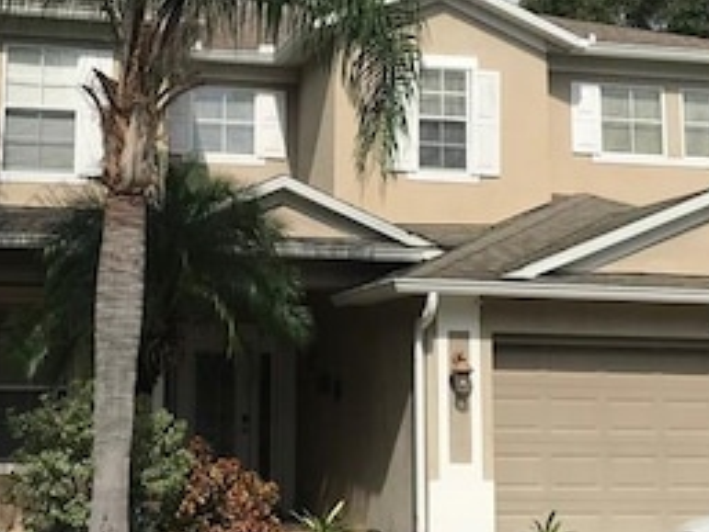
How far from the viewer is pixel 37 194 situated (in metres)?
16.7

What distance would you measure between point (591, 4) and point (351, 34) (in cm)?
2756

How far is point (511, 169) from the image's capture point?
1804 cm

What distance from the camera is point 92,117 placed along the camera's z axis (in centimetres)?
1705

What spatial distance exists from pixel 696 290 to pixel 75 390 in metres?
6.63

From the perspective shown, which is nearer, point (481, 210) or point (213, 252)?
point (213, 252)

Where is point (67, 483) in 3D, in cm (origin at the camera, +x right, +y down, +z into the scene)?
(-256, 194, 1189)

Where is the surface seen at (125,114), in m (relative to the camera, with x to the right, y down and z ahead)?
(-1.95, -1.29, 11.13)

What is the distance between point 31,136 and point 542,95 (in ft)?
22.6

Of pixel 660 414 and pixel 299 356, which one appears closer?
pixel 660 414

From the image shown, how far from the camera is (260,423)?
60.6 feet

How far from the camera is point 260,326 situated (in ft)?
45.8

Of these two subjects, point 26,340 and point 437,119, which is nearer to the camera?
point 26,340

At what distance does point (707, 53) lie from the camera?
19139 mm

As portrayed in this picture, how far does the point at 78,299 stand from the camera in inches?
524

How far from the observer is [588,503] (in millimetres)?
14783

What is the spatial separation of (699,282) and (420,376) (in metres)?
3.26

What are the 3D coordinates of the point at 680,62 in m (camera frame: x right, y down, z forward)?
(4.63, -2.93, 19.14)

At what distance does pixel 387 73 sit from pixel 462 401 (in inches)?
158

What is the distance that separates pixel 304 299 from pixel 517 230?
8.88ft

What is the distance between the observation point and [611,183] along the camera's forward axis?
19.0 m

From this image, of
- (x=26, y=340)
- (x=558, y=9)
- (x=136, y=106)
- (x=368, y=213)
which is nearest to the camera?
(x=136, y=106)

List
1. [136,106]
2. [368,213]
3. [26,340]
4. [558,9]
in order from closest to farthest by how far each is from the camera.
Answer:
[136,106] → [26,340] → [368,213] → [558,9]
